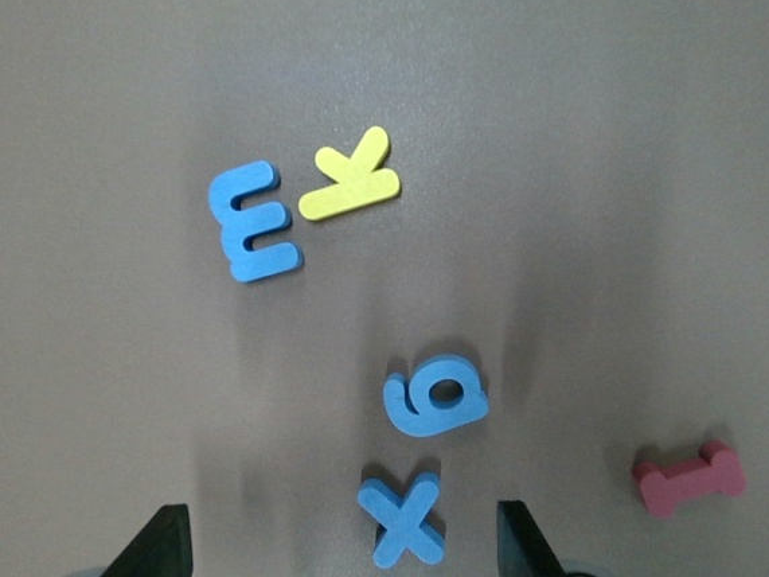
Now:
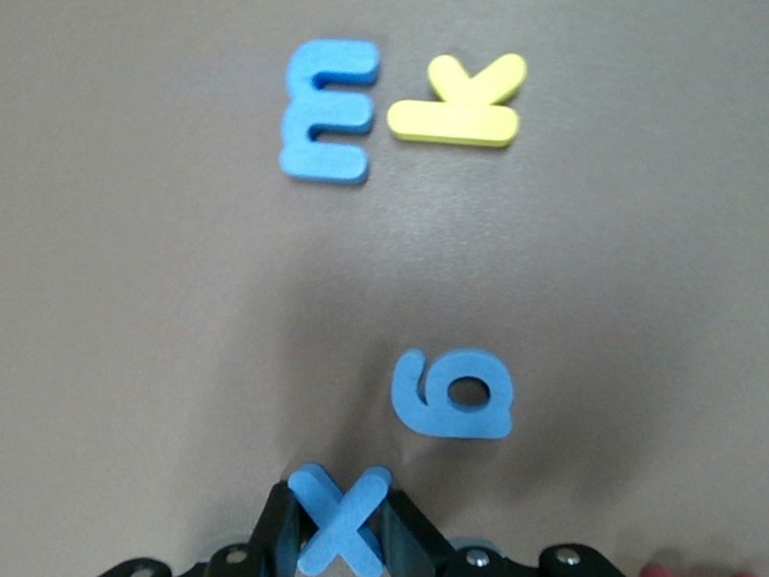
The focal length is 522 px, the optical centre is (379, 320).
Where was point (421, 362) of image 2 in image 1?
[401, 383]
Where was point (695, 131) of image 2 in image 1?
[536, 126]
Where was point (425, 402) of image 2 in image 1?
[416, 412]
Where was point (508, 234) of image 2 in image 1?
[428, 259]
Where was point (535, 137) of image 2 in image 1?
[417, 178]
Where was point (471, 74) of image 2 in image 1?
[348, 154]
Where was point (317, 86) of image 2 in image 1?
[236, 208]
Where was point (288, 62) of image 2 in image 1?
[207, 194]
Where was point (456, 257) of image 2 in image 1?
[395, 292]
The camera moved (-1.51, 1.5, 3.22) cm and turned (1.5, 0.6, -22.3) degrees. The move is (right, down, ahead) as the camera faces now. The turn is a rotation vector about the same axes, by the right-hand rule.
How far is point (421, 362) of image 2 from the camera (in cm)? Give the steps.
In image 1: (401, 383)
Lens distortion: small
Without the rotation = (401, 383) rotated by (-1.5, -0.6, 22.3) degrees = (367, 399)
Disparity in x = 367 - 421 = -54 px
Pixels from centre = 367 - 379 = -12 px
Depth = (focal length × move right - pixels from centre × move ahead) / disparity = (522 × (-1.51) - (-12) × 3.22) / (-54) = (-788.22 - (-38.64)) / (-54) = -749.58 / (-54) = 13.9 cm
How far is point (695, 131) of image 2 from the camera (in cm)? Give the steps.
In image 1: (536, 126)
Lens distortion: small
Without the rotation = (536, 126) rotated by (-1.5, -0.6, 22.3) degrees = (587, 214)
Disparity in x = 587 - 695 = -108 px
Pixels from centre = 587 - 379 = 208 px
Depth = (focal length × move right - pixels from centre × move ahead) / disparity = (522 × (-1.51) - 208 × 3.22) / (-108) = (-788.22 - 669.76) / (-108) = -1457.98 / (-108) = 13.5 cm
